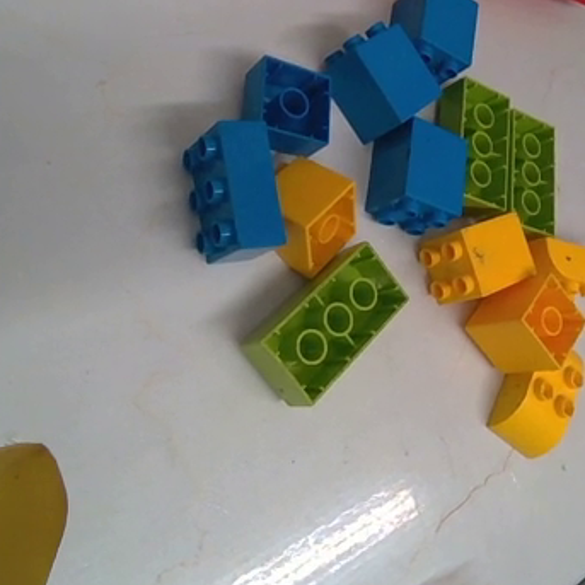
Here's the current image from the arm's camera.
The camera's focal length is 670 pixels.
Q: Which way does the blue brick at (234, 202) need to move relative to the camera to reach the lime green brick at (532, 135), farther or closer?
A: farther
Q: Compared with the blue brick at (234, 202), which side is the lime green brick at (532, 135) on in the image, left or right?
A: right
